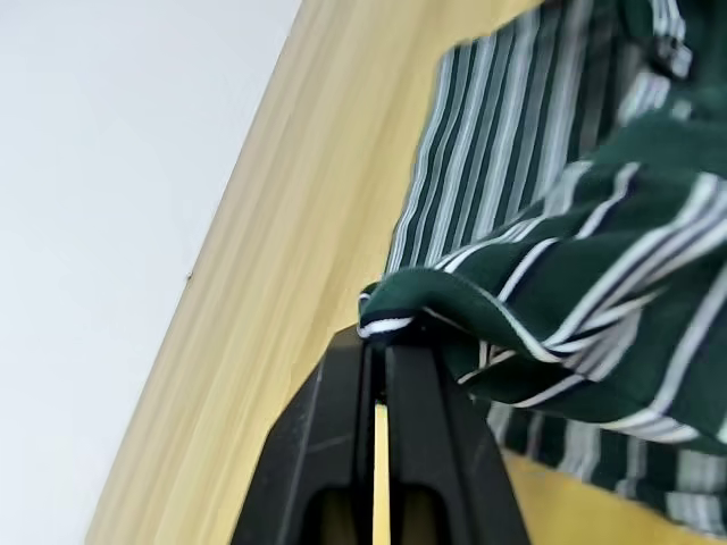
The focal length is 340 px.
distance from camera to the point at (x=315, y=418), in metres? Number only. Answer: 0.062
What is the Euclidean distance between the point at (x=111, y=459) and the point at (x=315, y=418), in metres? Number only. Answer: 0.799
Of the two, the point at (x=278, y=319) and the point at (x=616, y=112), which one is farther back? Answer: point at (x=278, y=319)
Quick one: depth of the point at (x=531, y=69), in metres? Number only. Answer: 0.250
